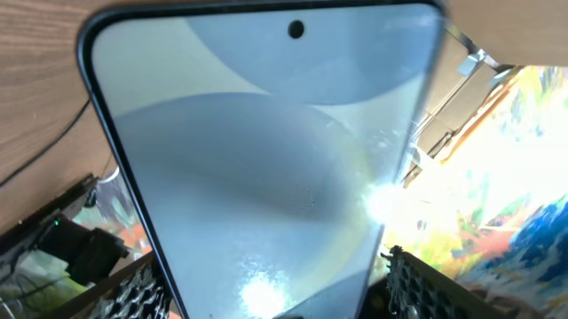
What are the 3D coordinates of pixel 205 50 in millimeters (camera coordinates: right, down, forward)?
(-16, -22, 57)

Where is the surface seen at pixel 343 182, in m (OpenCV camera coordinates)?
(0.016, 0.006, 0.079)

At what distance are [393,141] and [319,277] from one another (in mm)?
52

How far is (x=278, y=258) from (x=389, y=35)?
68mm

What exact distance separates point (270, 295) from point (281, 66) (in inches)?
2.96

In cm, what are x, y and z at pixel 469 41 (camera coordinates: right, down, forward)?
(54.7, -35.3, 84.5)

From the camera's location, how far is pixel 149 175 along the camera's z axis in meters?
0.069

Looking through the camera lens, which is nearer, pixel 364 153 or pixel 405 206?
pixel 364 153

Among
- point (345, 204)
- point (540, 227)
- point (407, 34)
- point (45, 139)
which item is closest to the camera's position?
point (407, 34)

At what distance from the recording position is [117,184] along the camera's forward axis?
1.117 m

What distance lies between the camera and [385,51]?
0.062 metres

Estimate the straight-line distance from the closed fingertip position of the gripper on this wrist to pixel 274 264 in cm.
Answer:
0.5

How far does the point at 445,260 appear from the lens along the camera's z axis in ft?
3.818

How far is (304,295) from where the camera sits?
0.100m

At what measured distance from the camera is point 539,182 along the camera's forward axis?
96.6 centimetres

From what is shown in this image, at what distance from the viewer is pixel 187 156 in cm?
6.8

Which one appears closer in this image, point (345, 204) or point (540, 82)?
point (345, 204)

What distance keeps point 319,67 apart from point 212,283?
0.071 meters

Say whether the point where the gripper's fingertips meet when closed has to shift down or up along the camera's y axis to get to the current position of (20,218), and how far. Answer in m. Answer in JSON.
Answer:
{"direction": "down", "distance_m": 0.058}

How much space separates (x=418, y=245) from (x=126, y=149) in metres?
1.277

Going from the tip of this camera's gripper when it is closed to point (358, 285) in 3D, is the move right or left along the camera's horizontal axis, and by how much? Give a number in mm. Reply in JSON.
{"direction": "right", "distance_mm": 27}

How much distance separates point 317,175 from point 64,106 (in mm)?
450

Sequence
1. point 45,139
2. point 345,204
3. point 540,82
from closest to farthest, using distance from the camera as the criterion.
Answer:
point 345,204 < point 45,139 < point 540,82

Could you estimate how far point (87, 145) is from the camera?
0.524m

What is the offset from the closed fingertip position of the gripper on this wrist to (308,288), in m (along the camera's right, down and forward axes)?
(0.009, 0.010, 0.003)

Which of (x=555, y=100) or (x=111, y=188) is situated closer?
(x=555, y=100)

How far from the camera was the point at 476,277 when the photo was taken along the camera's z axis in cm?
117.1
